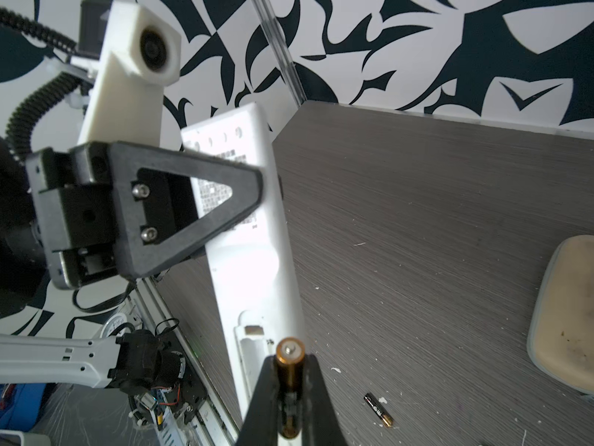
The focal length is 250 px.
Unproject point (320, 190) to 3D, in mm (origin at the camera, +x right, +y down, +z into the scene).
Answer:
(55, -73, 611)

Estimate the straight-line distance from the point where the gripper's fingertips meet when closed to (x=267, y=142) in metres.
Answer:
0.095

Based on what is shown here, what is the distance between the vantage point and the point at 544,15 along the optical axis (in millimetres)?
387

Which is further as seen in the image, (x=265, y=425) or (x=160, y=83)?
(x=160, y=83)

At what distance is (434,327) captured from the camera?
0.381 metres

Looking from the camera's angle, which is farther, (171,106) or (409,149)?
(171,106)

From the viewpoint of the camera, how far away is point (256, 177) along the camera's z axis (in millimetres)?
116

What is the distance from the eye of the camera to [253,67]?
0.735 meters

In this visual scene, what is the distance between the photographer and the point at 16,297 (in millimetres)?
179

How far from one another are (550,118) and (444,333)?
0.426 metres

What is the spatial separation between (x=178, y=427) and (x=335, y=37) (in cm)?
86.9

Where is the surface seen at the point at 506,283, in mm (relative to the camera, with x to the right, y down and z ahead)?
(306, 83, 374)

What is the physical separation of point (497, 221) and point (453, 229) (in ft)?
0.209

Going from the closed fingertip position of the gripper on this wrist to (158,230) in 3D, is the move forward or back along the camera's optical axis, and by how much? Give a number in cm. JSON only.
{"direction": "forward", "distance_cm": 3.6}

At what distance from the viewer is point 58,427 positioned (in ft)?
1.860

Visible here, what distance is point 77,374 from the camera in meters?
0.361

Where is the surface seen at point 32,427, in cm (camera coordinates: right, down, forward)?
(-66.9, 48.5, 59.9)

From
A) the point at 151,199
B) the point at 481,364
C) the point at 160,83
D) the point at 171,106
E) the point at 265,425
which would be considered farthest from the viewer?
the point at 171,106

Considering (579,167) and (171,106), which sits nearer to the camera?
(579,167)

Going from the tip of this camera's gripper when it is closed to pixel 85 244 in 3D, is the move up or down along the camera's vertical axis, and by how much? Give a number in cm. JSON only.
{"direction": "up", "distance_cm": 4.2}

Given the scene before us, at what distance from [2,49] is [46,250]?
0.566 m

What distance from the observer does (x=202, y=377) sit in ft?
1.608

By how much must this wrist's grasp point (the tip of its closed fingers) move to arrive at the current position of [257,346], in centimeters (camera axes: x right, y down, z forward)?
(-1.8, 1.4, 4.5)

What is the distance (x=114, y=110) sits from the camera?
0.141m

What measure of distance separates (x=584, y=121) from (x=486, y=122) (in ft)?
0.453

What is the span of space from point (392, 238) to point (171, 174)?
0.424 metres

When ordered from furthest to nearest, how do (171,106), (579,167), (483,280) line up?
(171,106) > (579,167) > (483,280)
